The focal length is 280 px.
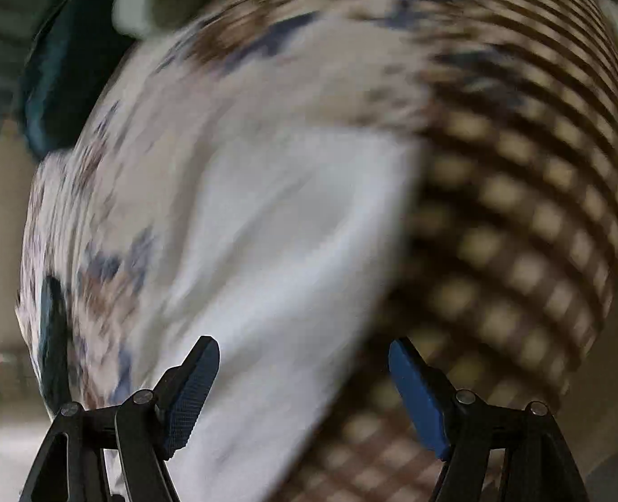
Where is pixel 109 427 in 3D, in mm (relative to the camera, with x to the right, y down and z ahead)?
(-57, 49, 51)

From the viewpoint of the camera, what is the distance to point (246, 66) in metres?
0.214

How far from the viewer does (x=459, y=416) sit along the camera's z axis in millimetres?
60

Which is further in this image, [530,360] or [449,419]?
[530,360]

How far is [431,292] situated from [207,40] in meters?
0.373

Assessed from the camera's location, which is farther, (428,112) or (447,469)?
(428,112)

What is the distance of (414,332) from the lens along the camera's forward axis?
0.128 metres

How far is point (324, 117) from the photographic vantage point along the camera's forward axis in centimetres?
16.8

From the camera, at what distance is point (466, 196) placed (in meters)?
0.124

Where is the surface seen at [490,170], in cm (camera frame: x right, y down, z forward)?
(9.5, -4.3, 11.8)

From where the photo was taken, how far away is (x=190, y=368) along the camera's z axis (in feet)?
0.279

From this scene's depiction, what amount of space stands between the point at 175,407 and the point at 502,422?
0.316 ft

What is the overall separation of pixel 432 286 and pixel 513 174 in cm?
7.6

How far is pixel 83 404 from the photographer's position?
1.180 ft

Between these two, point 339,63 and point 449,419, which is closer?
point 449,419

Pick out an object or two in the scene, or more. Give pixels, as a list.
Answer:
- pants [278, 249]
- brown checked cover [507, 241]

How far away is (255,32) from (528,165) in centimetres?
27.1

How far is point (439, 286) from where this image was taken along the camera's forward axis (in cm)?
12.6
